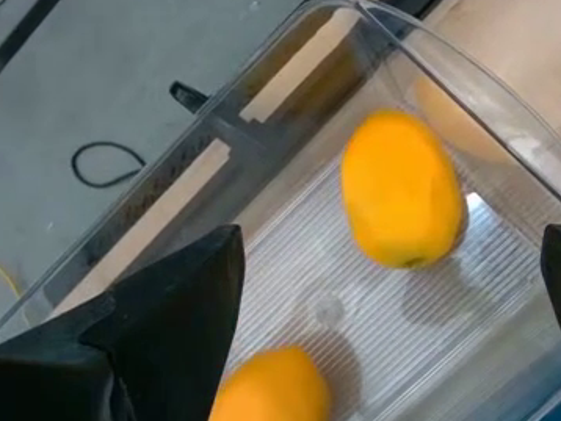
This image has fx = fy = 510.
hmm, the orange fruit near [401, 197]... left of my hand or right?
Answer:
Right
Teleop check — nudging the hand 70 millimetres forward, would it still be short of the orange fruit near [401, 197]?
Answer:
Yes
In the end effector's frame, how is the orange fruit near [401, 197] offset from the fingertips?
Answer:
Right: 13 millimetres, down: 33 millimetres, forward: 103 millimetres
